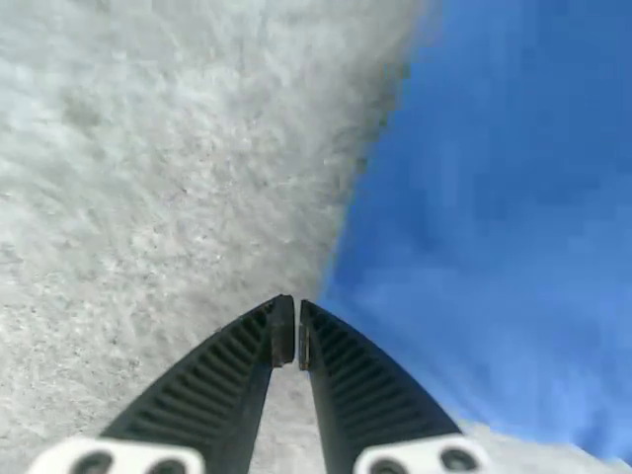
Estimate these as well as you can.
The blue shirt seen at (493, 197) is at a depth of 13.2 cm.
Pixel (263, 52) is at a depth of 11.6 cm.
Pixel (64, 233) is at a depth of 15.5 cm.
